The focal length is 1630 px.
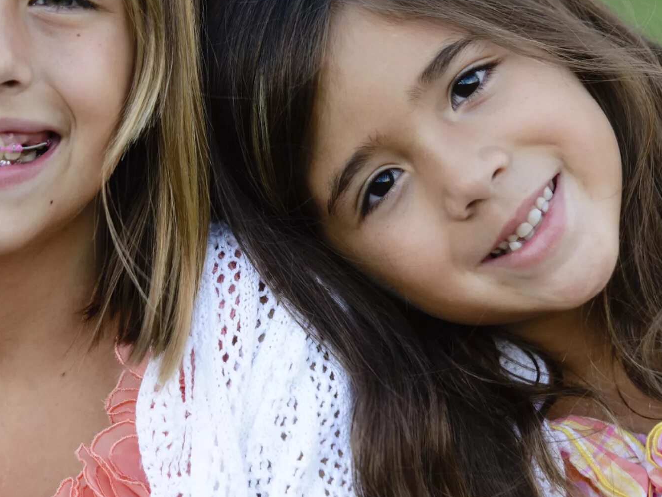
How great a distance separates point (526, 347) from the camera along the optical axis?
229 cm

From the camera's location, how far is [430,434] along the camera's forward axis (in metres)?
2.08

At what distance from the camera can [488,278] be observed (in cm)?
215

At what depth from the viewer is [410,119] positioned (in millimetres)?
2130

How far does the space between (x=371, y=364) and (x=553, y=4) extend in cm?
58

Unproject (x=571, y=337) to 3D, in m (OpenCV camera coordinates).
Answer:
(0.34, 0.12, 2.32)

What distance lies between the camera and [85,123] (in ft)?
6.92

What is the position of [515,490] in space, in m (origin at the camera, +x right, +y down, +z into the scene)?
(0.24, 0.31, 2.12)

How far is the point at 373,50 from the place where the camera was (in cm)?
215

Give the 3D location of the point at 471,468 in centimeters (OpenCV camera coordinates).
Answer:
(18, 28, 213)

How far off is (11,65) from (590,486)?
3.07 ft

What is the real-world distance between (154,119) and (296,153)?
0.20 metres

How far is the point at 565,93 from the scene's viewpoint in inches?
87.0

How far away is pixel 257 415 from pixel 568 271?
444mm

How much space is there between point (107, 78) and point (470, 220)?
0.51 m

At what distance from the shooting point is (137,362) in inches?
86.9

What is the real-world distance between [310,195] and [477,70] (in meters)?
0.28

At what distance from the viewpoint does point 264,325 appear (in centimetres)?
215
